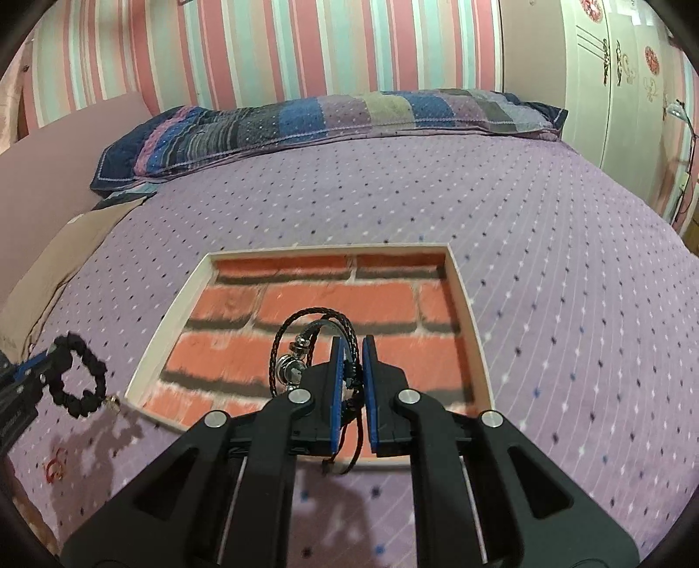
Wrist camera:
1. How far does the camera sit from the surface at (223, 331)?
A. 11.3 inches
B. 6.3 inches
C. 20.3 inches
A. 11.3 inches
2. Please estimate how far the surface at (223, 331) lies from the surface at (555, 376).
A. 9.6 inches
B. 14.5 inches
B. 14.5 inches
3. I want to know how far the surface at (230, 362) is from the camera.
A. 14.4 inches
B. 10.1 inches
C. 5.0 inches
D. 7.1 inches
B. 10.1 inches
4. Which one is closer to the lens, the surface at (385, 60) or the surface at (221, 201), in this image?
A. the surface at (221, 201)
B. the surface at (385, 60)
A. the surface at (221, 201)
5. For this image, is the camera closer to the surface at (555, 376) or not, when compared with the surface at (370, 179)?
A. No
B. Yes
B. Yes
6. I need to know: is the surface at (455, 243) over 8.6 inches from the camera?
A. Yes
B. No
A. Yes
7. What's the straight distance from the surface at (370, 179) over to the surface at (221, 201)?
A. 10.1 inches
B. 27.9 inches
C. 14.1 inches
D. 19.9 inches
C. 14.1 inches
